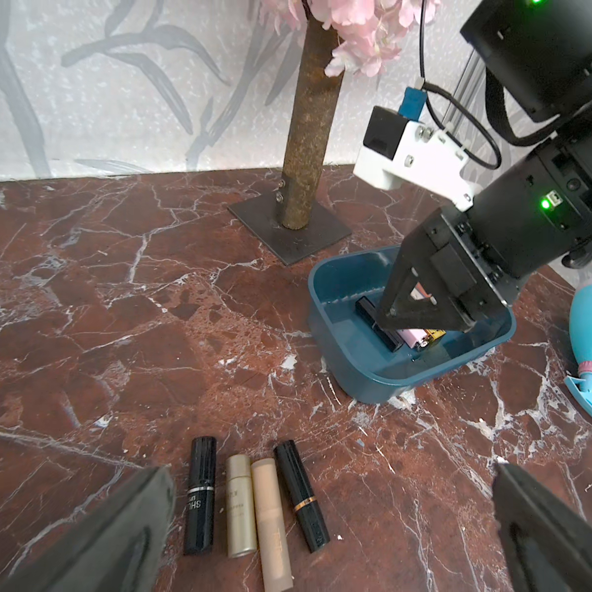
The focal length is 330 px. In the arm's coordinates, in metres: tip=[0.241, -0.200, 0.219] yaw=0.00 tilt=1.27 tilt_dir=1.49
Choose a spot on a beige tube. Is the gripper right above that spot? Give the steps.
Beige tube: pixel (240, 516)
Where the gripper would land: (254, 582)
Error right in the picture ≈ -0.018 m
Error up in the picture ≈ 0.034 m
Picture right, in the arm's axes = (cos(yaw), sin(yaw)) = (cos(0.00), sin(0.00)) = (1.000, 0.000)
Picture up, in the arm's axes = (-sin(yaw), cos(yaw)) = (0.000, 1.000)
Move = error right × picture right + error up × picture up = -0.018 × (1.000, 0.000) + 0.034 × (0.000, 1.000) = (-0.018, 0.034) m
Goal = tip + move = (0.241, -0.200) + (-0.018, 0.034) = (0.223, -0.166) m
Length of the move = √((-0.018)² + 0.034²) = 0.038 m
Lined up (within 0.02 m)? 0.038 ≥ 0.02, so no
